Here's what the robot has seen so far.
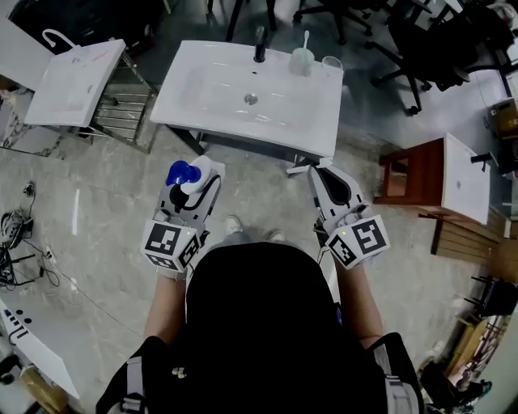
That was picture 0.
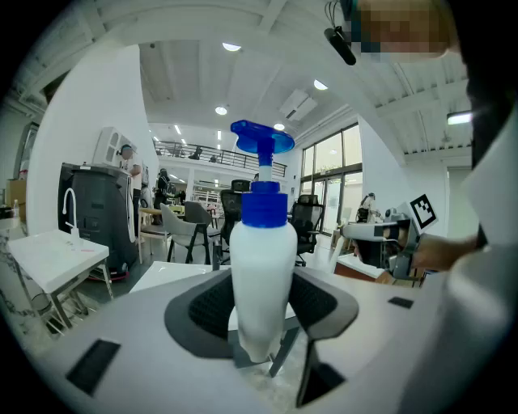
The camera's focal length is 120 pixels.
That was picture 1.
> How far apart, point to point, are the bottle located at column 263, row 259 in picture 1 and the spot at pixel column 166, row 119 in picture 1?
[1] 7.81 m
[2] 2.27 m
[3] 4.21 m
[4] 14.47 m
1
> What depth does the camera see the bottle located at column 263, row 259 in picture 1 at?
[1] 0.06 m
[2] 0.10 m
1
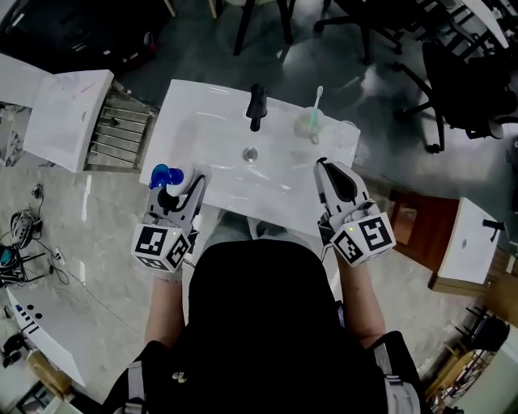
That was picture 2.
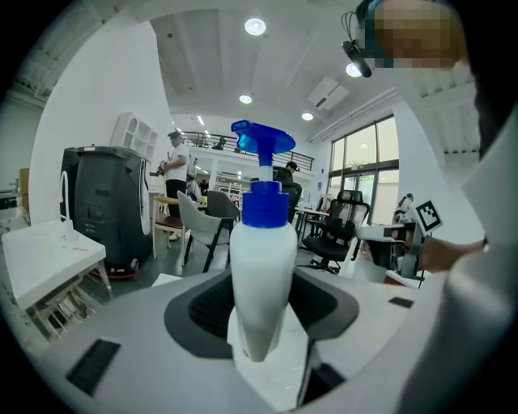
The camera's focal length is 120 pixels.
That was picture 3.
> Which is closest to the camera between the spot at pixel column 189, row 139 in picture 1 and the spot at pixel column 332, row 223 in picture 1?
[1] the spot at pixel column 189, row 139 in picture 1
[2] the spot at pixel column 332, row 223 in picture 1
2
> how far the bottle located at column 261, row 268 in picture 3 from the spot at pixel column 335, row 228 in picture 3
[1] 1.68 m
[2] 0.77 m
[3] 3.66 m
1
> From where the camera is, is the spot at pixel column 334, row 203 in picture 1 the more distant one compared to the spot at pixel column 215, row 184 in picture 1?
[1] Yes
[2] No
2
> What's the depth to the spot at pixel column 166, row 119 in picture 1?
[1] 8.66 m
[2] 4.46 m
2
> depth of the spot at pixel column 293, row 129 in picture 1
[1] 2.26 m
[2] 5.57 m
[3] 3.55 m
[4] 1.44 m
2
